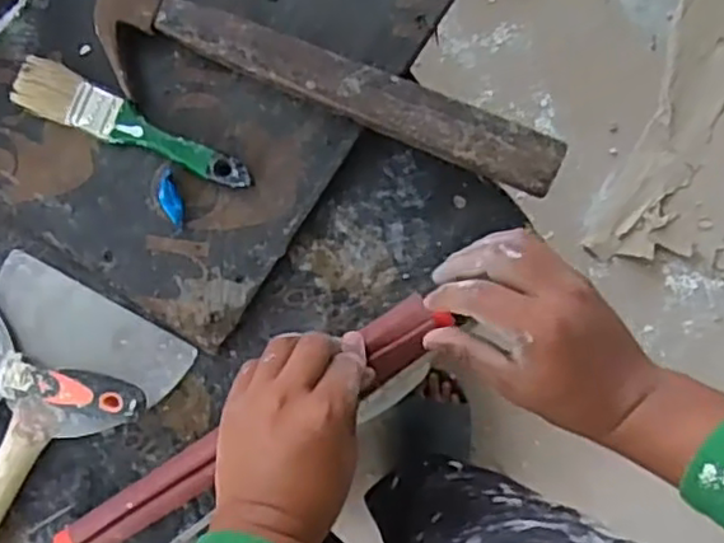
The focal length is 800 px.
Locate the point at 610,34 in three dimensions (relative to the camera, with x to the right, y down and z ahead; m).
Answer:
(0.417, -0.399, 1.365)

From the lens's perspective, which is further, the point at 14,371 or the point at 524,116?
the point at 524,116

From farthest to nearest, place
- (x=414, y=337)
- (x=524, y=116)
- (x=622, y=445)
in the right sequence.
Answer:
1. (x=524, y=116)
2. (x=414, y=337)
3. (x=622, y=445)

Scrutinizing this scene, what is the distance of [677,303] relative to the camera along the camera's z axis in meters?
1.351

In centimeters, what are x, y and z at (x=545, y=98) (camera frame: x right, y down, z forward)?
(30.9, -29.3, 136.7)

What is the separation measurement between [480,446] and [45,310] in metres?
0.981

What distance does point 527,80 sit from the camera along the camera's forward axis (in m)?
1.370

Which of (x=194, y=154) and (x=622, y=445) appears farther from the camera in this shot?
(x=194, y=154)

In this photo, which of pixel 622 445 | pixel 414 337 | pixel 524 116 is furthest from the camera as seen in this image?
pixel 524 116

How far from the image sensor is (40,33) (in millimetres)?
574

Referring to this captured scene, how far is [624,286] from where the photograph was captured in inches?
53.37

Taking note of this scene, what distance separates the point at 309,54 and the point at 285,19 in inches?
1.93

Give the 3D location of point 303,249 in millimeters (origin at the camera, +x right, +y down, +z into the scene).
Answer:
(-43, -16, 585)

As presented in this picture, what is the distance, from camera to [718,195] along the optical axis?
1341 mm

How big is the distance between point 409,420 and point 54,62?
88.8 cm

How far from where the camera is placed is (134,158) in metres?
0.571

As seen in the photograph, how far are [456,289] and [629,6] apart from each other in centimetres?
105.6

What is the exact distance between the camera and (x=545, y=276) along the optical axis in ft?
1.603

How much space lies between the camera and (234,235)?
1.862 ft

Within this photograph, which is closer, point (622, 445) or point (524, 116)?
point (622, 445)

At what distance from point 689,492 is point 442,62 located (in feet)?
3.382

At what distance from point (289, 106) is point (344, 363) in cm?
19.1

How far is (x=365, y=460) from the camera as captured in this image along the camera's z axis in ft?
4.393
